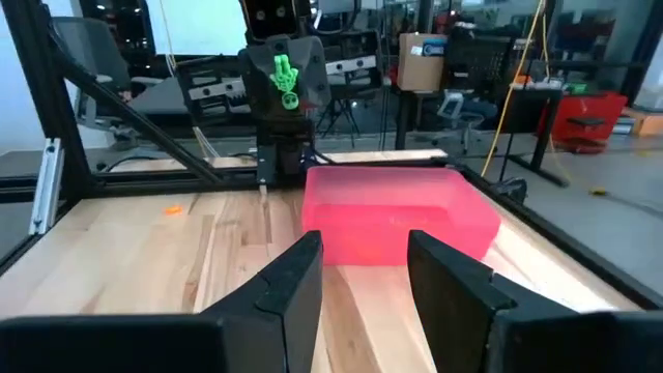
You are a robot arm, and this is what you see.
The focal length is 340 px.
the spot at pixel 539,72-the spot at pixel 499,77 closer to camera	The spot at pixel 499,77
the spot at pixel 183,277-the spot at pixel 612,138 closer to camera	The spot at pixel 183,277
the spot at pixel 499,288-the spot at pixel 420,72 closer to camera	The spot at pixel 499,288
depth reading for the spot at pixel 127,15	9.3 feet
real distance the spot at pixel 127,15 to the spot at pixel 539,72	11.3 feet
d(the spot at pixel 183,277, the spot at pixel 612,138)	17.4 feet
